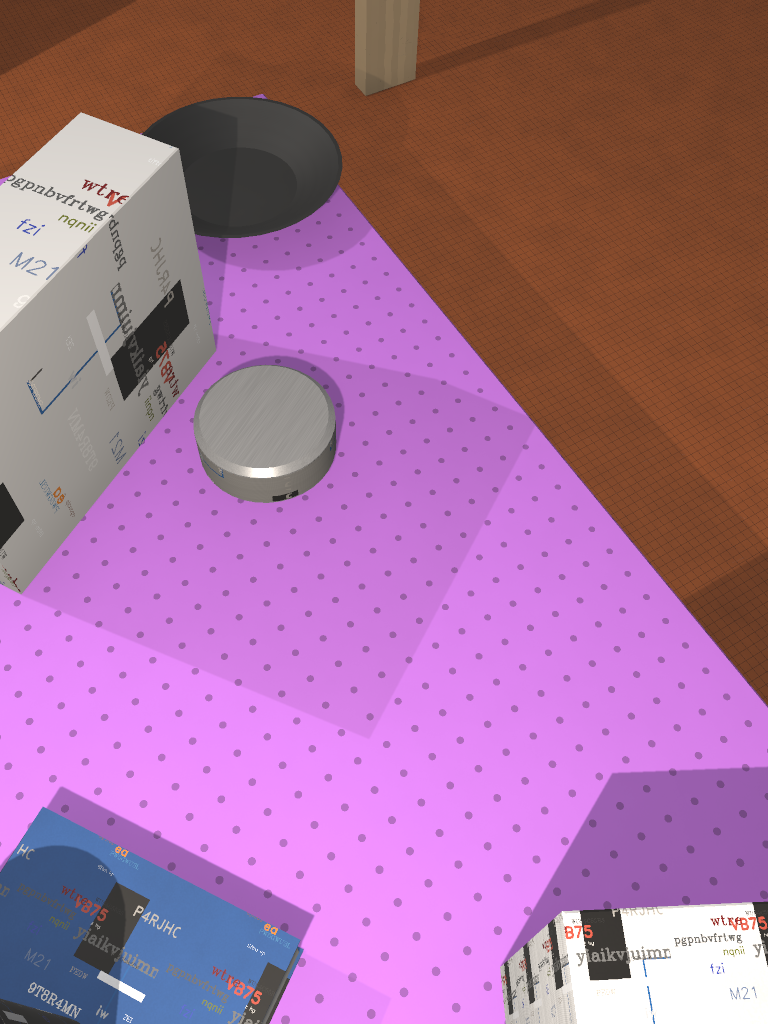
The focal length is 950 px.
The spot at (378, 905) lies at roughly 46 cm from the camera.
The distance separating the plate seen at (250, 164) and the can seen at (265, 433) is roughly 28 cm.
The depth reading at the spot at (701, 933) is 31 cm.
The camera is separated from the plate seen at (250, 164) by 73 cm.
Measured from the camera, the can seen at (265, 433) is 56 cm away.
